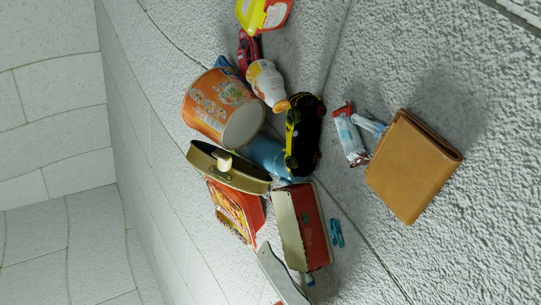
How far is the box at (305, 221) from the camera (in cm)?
76.3
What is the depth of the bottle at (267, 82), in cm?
74.8
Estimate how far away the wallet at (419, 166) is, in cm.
52.6
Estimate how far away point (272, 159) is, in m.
0.774
